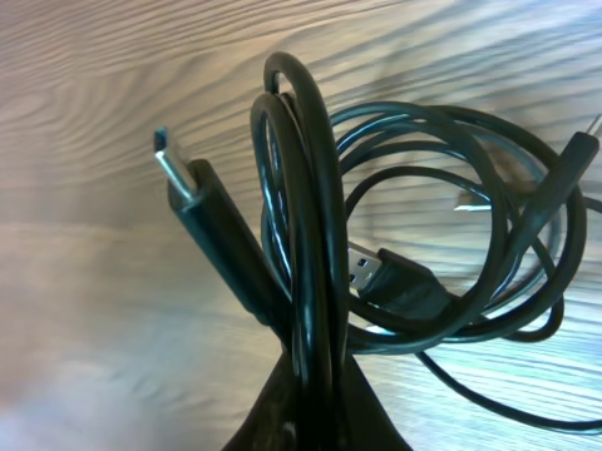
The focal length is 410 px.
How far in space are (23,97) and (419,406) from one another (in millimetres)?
426

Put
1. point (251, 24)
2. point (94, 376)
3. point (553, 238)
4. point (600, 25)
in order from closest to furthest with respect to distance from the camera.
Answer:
point (600, 25)
point (553, 238)
point (251, 24)
point (94, 376)

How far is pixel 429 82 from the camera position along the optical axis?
0.20 meters

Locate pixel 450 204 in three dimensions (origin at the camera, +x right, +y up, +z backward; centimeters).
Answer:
(8.2, 1.1, -21.7)

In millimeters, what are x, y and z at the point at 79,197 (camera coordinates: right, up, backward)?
(-202, 26, -388)

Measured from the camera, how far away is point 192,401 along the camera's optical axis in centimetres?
39.1

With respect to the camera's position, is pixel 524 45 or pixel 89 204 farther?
pixel 89 204

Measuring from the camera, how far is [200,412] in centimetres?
39.1

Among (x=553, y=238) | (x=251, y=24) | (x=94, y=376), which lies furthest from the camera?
(x=94, y=376)

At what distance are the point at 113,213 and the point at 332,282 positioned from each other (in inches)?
13.36

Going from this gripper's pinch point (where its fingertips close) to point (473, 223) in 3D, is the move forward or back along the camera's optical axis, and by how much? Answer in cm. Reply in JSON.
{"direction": "forward", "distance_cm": 11.9}

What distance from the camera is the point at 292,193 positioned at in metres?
0.08

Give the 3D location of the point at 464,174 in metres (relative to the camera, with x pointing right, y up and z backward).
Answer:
(0.086, 0.027, -0.209)

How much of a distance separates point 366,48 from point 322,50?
0.03 m

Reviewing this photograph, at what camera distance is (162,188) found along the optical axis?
329 mm

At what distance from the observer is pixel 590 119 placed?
174 millimetres

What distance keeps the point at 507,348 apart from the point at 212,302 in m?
0.22

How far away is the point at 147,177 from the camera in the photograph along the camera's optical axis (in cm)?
33.3

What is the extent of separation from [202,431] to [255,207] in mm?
247

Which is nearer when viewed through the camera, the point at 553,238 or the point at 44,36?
the point at 553,238

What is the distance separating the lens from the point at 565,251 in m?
0.18

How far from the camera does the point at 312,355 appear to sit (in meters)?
0.07

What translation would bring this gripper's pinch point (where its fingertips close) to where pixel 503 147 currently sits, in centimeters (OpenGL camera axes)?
(9.3, 7.3, -9.9)

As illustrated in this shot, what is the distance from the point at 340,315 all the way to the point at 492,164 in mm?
141

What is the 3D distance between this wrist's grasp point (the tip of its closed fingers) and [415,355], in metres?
0.18

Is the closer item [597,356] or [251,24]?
[597,356]

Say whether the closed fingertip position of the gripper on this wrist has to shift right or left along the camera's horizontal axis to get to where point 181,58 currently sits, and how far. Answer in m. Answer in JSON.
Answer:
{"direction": "left", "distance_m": 0.088}
